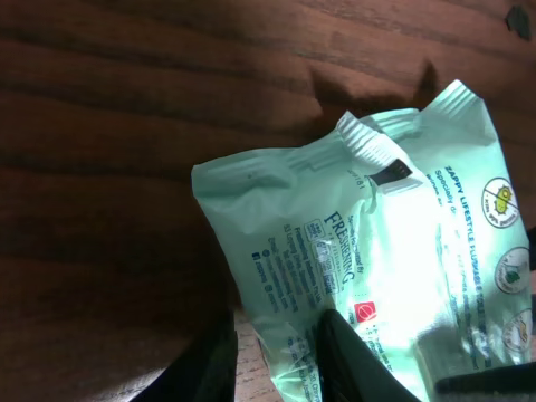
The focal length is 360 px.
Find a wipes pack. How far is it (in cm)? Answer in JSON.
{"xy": [365, 219], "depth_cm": 8.9}
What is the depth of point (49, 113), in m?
0.073
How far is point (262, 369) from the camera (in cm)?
10.6
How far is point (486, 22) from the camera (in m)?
0.126
